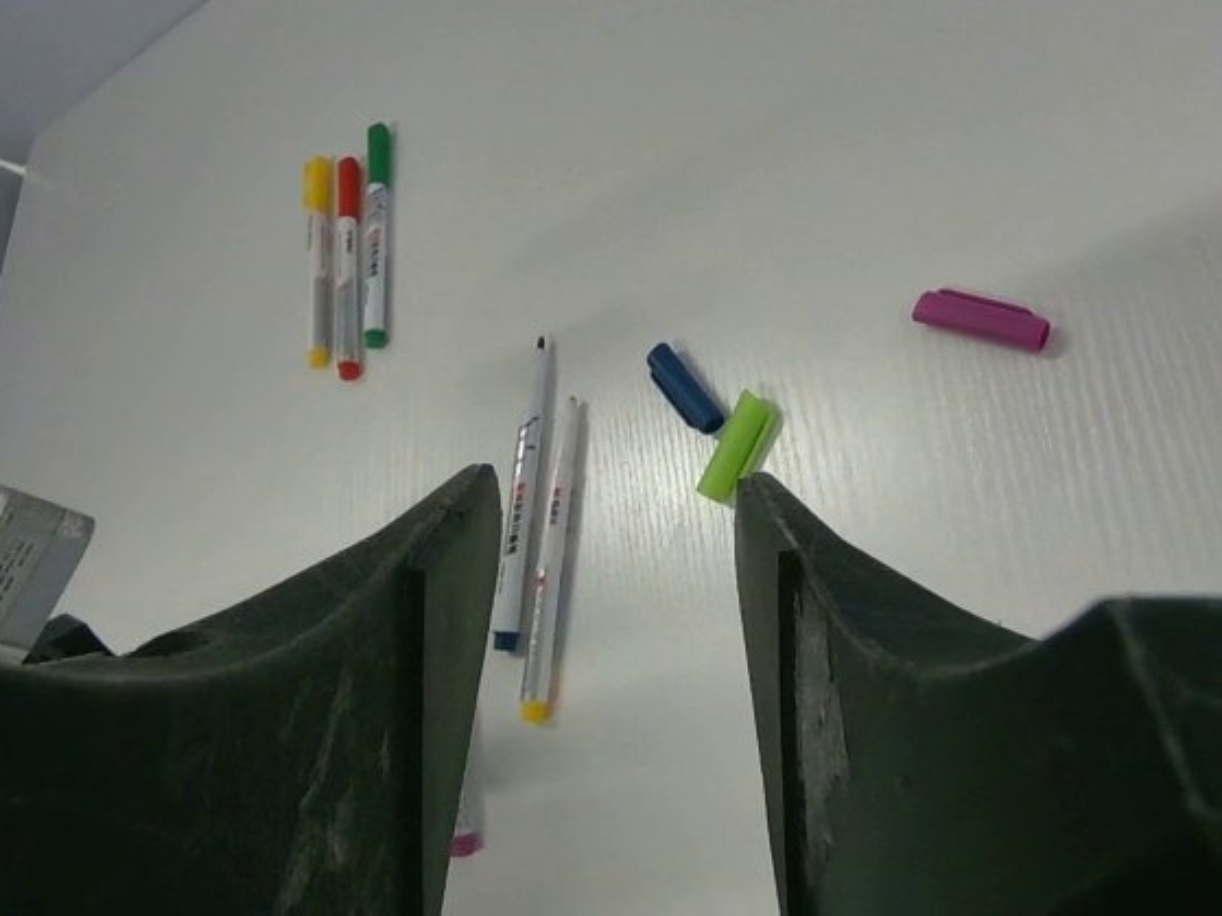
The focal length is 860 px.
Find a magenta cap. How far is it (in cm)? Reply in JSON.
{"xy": [947, 309], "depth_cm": 28.4}
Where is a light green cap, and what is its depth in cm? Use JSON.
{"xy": [748, 433], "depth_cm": 31.1}
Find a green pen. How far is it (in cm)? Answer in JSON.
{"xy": [379, 138], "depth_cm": 49.2}
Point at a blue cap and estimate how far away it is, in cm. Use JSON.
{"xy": [680, 385], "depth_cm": 33.1}
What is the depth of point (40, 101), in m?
0.779
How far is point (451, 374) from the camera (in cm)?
41.4
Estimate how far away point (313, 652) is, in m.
0.074
